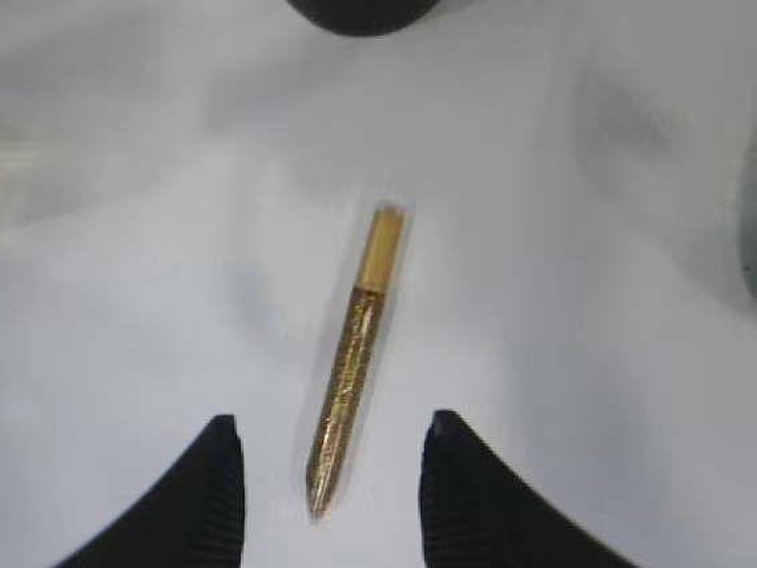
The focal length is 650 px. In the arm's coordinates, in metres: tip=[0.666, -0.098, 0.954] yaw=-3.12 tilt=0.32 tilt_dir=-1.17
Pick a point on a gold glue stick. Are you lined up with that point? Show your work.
Gold glue stick: pixel (354, 361)
Going straight down, the gripper lands at: (363, 312)
Gap right in the picture ~ -0.003 m
Gap up in the picture ~ -0.020 m
Picture right, in the arm's axes = (cos(yaw), sin(yaw)) = (cos(-3.12), sin(-3.12)) = (-1.000, -0.022)
Picture up, in the arm's axes = (-sin(yaw), cos(yaw)) = (0.022, -1.000)
Move = gap right * picture right + gap up * picture up = -0.003 * (-1.000, -0.022) + (-0.020) * (0.022, -1.000) = (0.003, 0.020) m
Goal = tip + move = (0.666, -0.098) + (0.003, 0.020) = (0.669, -0.078) m
Length of the move = sqrt(0.003**2 + 0.020**2) = 0.02022 m
Lined up (within 0.02 m)? 0.02022 >= 0.02, so no
